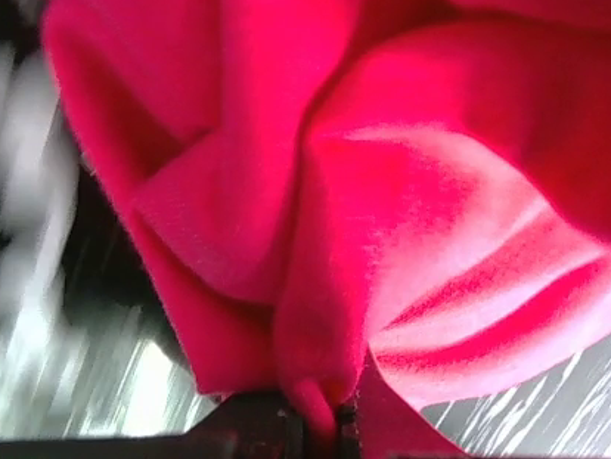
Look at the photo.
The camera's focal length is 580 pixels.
What's the range from the camera to the soft hot pink cloth t-shirt near (x=480, y=132)? A rough figure will do. Reply in plain English.
About 11 cm from the camera.
What's the camera's distance to the surface at (x=152, y=33)? A rough figure will do. Reply in plain English.
9 cm.
The surface at (x=425, y=297) is how far from the camera? A rough figure will do. Reply in plain English.
About 13 cm from the camera.
i need the depth for the surface at (x=365, y=416)
A rough figure will do. Reply in plain English.
Maybe 9 cm.
Next, the distance between the soft hot pink cloth t-shirt near (x=480, y=132) and the surface at (x=425, y=297). A rough figure will do. Reply in plain English.
They're about 4 cm apart.
Does the gap between the lens and the surface at (x=198, y=71) exceed 5 cm? Write 1 for yes and 0 for no.
1
Can you tell how much farther the camera is from the surface at (x=456, y=298) than from the surface at (x=179, y=95)? A rough figure will do. Reply in plain English.
The gap is 4 cm.
Roughly how far is the surface at (x=365, y=416) from the surface at (x=152, y=33) in the actual scene? A rough figure will do. Reply in plain English.
About 7 cm, straight-line.
